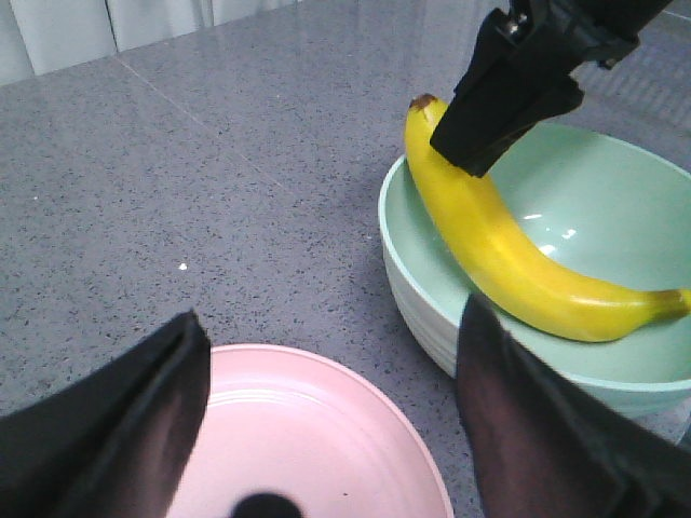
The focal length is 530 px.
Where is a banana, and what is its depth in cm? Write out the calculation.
Pixel: (569, 304)
Edges: (406, 154), (635, 328)
Apparent span = √((635 − 406)² + (328 − 154)²) = 288 px
Real span ≈ 16.2 cm
Depth = focal length × real span / apparent span = 530 × 16.2 / 288 = 29.8 cm
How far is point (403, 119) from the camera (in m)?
0.526
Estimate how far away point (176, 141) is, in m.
0.482
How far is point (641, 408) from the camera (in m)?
0.222
